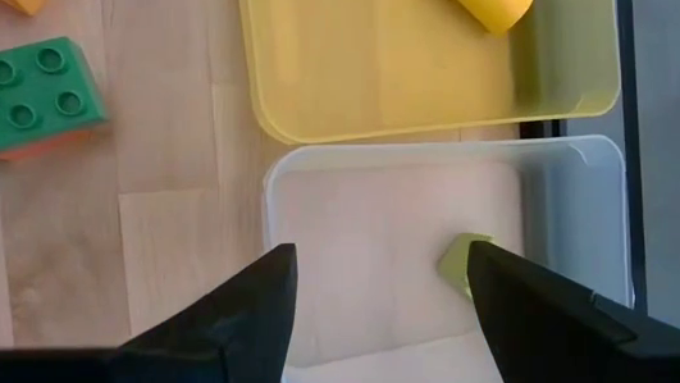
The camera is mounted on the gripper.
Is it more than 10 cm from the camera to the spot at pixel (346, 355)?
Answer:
yes
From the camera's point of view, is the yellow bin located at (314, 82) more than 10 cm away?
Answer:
yes
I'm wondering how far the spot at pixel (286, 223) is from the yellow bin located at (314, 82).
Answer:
The yellow bin located at (314, 82) and the spot at pixel (286, 223) are 7.9 cm apart.
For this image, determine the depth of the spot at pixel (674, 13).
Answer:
Measured from the camera, the spot at pixel (674, 13) is 156.6 cm away.
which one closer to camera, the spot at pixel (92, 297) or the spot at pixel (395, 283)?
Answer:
Measured from the camera, the closer of the spot at pixel (92, 297) and the spot at pixel (395, 283) is the spot at pixel (92, 297).
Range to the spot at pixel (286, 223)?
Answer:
Seen from the camera, the spot at pixel (286, 223) lies at a depth of 22.5 cm.
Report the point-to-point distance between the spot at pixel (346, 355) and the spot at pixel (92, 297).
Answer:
The actual distance between the spot at pixel (346, 355) and the spot at pixel (92, 297) is close to 13.5 cm.
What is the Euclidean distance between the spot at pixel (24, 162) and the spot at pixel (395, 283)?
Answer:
The vector from the spot at pixel (24, 162) to the spot at pixel (395, 283) has a length of 19.7 cm.
